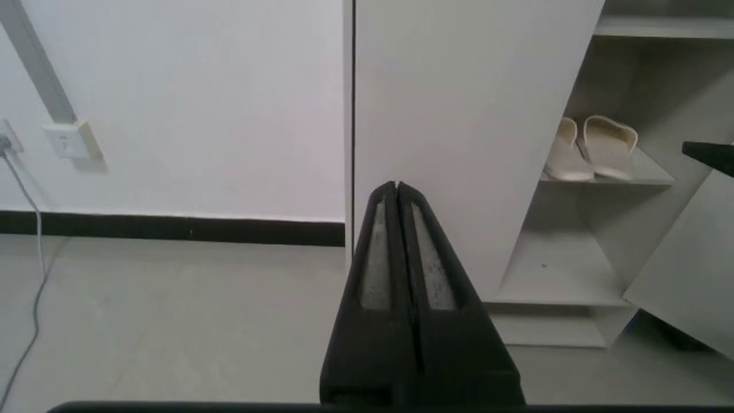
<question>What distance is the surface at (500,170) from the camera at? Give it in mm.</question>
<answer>Approximately 521 millimeters.</answer>
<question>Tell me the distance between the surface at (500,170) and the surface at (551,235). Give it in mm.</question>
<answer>Approximately 390 millimeters.</answer>
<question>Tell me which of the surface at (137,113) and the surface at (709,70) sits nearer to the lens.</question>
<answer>The surface at (709,70).</answer>
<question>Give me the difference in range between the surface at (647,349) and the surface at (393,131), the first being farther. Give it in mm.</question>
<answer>Approximately 328 millimeters.</answer>
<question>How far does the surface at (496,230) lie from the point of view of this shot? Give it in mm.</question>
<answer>Approximately 588 millimeters.</answer>
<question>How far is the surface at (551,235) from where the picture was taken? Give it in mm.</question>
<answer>Approximately 820 millimeters.</answer>
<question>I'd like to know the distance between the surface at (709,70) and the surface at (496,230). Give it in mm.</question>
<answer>Approximately 394 millimeters.</answer>
